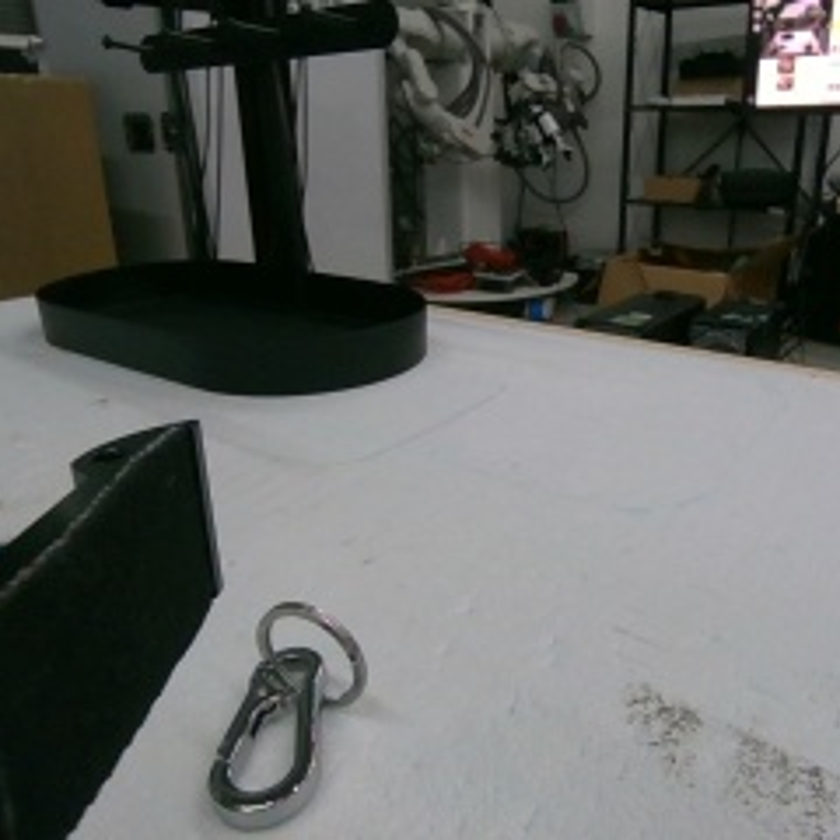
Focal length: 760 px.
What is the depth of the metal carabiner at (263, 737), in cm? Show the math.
Actual span ≈ 2.1 cm
Edges: (224, 735), (315, 741)
Span in pixels = √((315 − 224)² + (741 − 735)²) = 91 px
Distance from the camera = focal length × actual span ÷ span in pixels = 760 × 2.1 ÷ 91 = 17.5 cm
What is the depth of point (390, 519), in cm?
27.2
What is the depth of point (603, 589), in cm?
23.0
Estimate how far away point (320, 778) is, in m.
0.17
